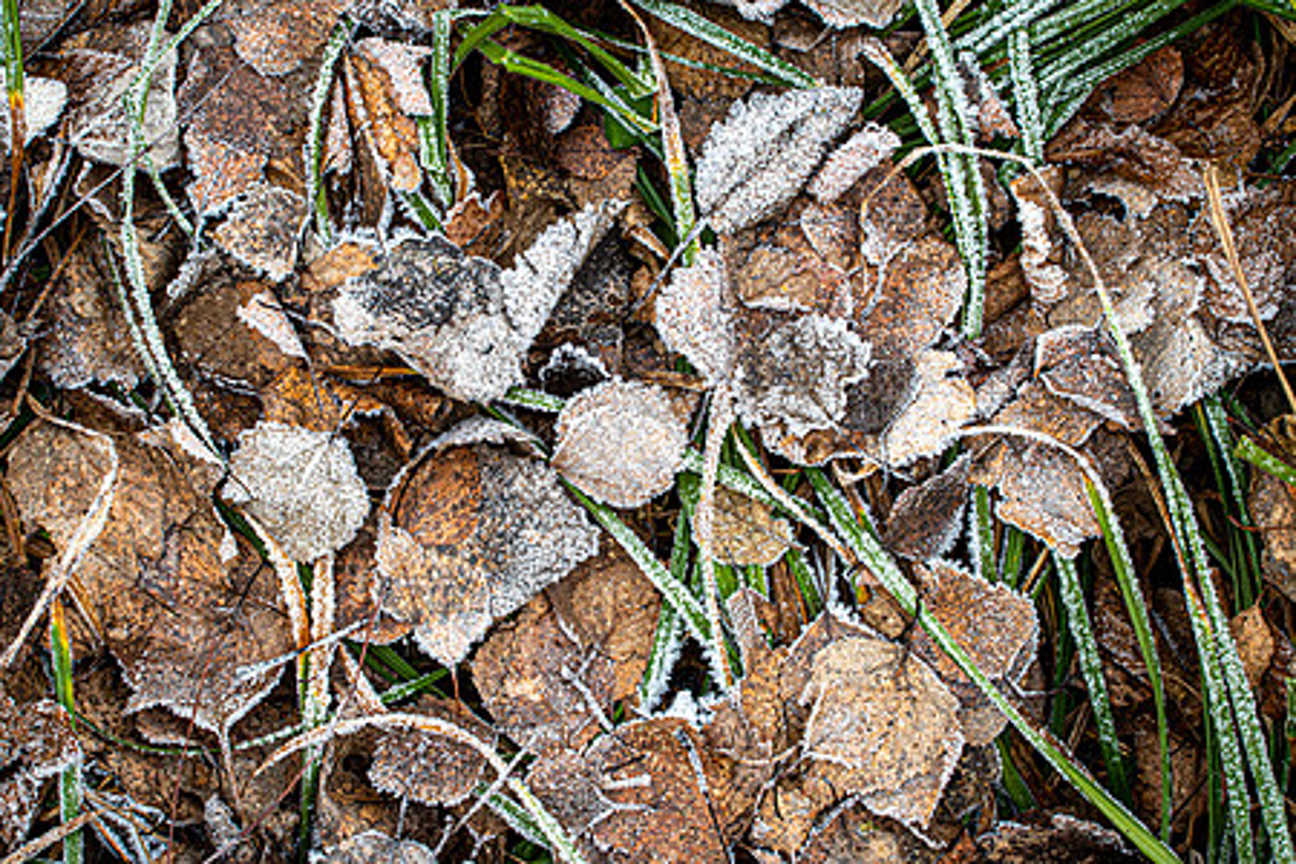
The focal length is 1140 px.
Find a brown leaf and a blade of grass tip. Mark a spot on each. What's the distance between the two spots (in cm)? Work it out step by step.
Brown leaf: at (473, 542), depth ≈ 27.9 cm
Blade of grass tip: at (1092, 672), depth ≈ 29.5 cm
Offset in the image plane ≈ 16.2 cm
Depth offset = 29.5 − 27.9 = 1.6 cm
Total distance = √(offset in the image plane² + depth offset²) = √(16.2² + 1.6²) = 16.3 cm
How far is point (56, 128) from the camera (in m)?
0.288
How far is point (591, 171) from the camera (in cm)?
29.0
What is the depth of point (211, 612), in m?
0.285
